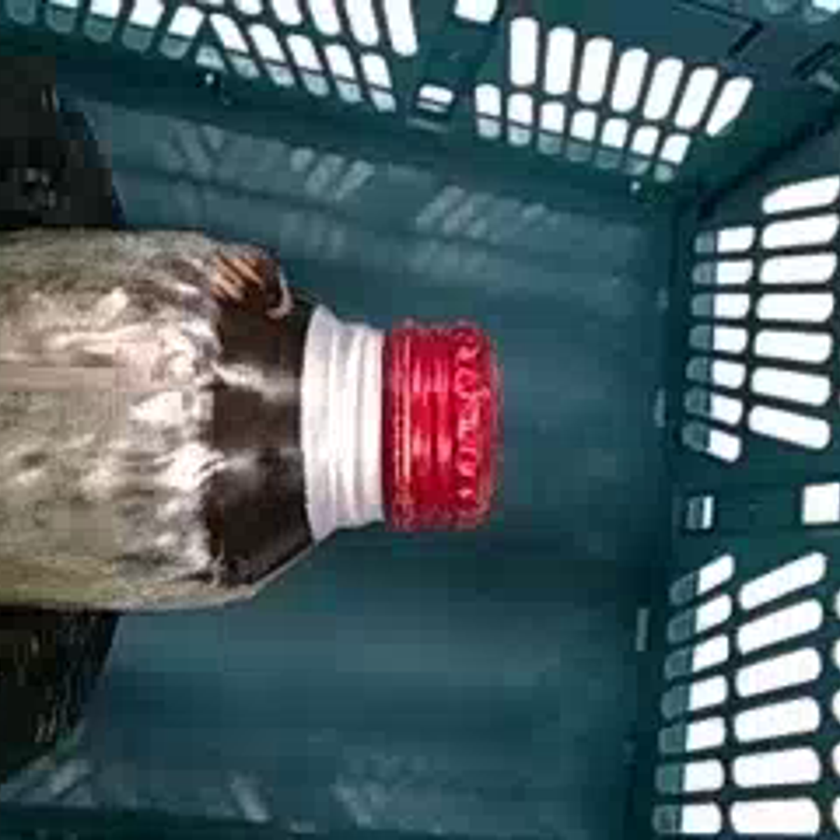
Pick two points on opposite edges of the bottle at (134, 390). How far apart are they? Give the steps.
True span ≈ 6.7 cm
Edge pixels: (129, 607), (139, 232)
Apparent span = sqrt((139 - 129)^2 + (607 - 232)^2) = 375 px
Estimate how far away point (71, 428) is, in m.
0.122
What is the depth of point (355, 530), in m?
0.295
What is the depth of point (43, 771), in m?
0.261
